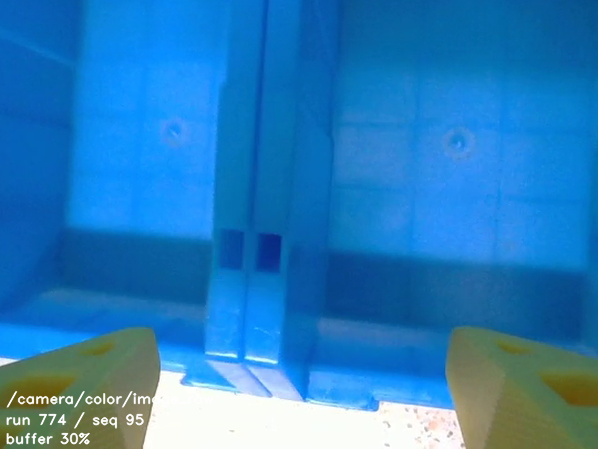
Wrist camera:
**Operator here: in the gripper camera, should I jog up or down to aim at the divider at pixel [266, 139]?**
up

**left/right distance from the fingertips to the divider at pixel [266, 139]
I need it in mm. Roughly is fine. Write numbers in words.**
left: ten millimetres

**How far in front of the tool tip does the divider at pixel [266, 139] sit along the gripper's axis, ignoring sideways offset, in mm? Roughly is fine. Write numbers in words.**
fifty-two millimetres

